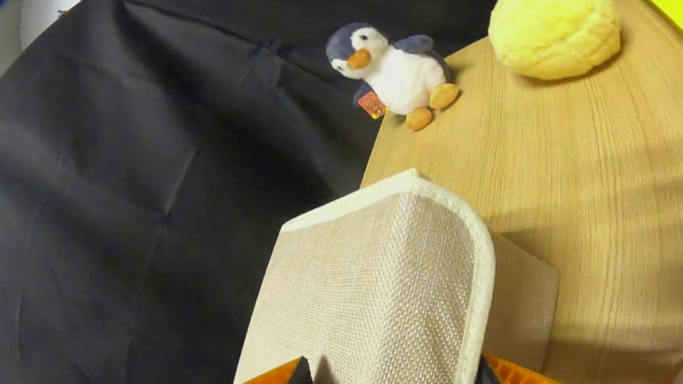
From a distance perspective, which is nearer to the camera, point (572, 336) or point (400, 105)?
point (572, 336)

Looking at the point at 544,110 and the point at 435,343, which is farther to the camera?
the point at 544,110

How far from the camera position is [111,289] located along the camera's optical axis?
0.662m

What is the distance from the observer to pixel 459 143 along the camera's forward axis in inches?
16.54

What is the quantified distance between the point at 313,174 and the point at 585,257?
32.44 inches

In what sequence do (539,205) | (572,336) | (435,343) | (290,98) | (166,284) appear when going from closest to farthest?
(435,343) < (572,336) < (539,205) < (166,284) < (290,98)

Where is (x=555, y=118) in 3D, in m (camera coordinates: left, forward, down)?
(-0.226, 0.292, -0.100)

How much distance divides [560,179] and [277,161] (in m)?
0.775

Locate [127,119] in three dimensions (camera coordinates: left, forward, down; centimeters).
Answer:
(60.6, 75.4, -25.1)

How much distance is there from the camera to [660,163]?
16.9cm

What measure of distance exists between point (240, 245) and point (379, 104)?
1.805 feet

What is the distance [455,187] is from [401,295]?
0.294 meters

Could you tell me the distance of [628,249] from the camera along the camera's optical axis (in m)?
0.170

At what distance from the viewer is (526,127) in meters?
0.324

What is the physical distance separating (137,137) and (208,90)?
0.840 feet

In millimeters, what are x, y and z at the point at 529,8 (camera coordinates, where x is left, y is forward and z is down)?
(-186, 253, -236)

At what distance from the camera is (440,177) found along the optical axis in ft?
1.374

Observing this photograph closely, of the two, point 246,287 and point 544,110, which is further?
point 246,287

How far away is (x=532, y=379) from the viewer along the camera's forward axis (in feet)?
0.298

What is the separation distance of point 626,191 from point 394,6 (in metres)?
0.638

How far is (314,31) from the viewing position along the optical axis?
776 millimetres

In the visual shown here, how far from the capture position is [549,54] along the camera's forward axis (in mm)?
269

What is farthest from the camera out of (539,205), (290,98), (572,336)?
(290,98)
